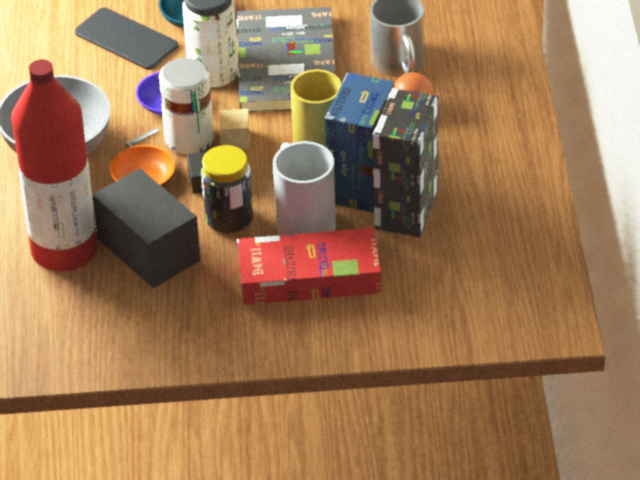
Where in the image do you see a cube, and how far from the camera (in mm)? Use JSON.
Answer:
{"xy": [234, 128], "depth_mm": 3656}

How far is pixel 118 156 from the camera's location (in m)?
3.651

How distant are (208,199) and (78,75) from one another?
0.377 meters

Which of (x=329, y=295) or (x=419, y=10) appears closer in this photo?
(x=329, y=295)

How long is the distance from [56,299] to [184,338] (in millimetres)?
182

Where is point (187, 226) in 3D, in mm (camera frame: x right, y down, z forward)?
(-169, -17, 3472)

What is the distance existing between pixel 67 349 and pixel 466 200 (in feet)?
1.880

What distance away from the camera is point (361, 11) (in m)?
3.885

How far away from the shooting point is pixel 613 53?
3520mm

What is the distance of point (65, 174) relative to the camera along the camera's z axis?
3411 mm

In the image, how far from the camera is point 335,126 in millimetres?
3500

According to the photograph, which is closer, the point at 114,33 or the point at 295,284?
the point at 295,284

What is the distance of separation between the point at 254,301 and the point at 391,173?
0.240 meters

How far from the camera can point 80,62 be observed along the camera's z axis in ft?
12.537

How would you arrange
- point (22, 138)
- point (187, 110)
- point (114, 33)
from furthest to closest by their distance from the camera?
point (114, 33) → point (187, 110) → point (22, 138)

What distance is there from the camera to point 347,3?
3.898m

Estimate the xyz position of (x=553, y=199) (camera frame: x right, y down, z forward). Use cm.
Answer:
(30.9, -5.4, 359.6)

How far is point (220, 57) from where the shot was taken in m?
3.733
